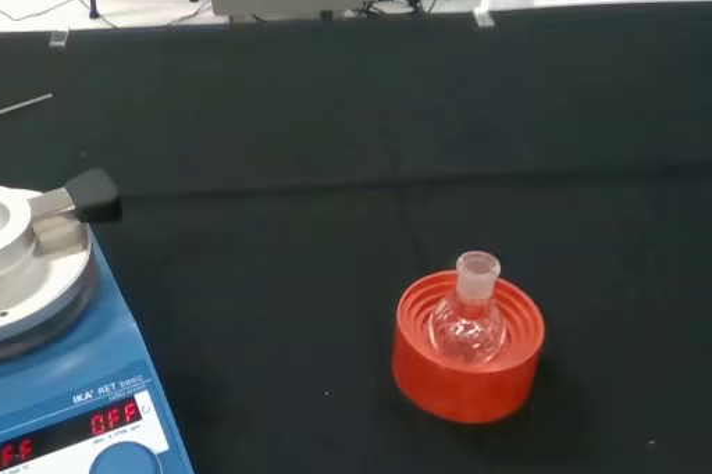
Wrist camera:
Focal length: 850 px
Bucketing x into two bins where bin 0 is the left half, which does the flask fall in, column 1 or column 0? column 1
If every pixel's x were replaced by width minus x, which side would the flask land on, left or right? left
